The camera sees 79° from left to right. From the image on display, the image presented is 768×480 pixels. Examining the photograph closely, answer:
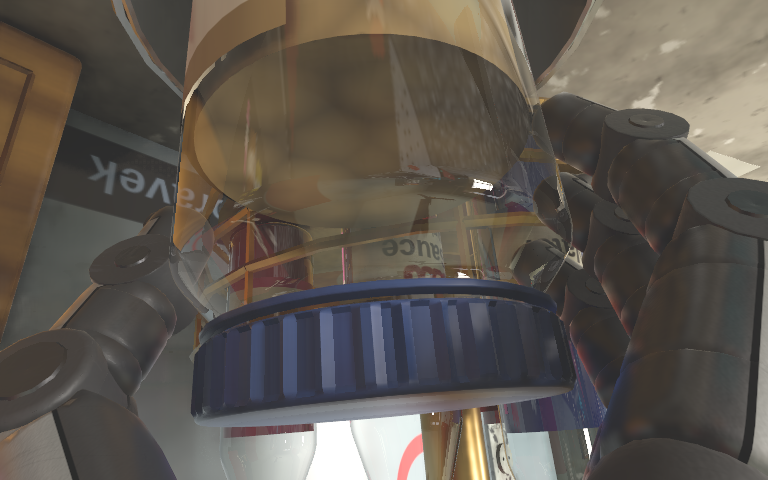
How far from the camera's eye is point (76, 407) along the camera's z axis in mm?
76

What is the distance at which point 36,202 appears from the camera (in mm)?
288

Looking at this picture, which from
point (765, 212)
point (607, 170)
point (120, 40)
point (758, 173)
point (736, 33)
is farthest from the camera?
point (758, 173)

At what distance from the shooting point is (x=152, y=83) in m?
0.344

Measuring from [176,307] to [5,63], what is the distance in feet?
0.886

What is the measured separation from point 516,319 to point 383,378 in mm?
26

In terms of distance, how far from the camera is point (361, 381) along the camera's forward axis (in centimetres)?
7.2

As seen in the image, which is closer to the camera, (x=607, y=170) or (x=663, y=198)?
(x=663, y=198)

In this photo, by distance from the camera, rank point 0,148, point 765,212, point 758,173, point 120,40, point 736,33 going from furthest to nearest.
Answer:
point 758,173 → point 736,33 → point 120,40 → point 0,148 → point 765,212

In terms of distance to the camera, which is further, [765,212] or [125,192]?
[125,192]

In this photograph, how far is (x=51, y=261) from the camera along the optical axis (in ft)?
1.055

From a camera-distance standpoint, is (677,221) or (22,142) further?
(22,142)

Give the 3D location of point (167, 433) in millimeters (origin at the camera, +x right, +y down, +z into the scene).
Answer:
(-162, 144, 348)

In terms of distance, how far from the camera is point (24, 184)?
0.284 metres

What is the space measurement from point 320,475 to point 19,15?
0.427 m

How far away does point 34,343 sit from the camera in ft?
0.289

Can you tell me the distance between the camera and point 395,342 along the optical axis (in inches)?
2.94

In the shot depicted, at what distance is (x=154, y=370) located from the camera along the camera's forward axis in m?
0.354

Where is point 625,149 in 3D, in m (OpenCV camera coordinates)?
(0.048, -0.018, 0.093)

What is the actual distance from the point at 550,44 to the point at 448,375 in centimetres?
19.1

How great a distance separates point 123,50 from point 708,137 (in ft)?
1.742

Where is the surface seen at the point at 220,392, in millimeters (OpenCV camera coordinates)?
(-29, 27, 84)

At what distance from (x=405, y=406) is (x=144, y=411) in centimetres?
31.1
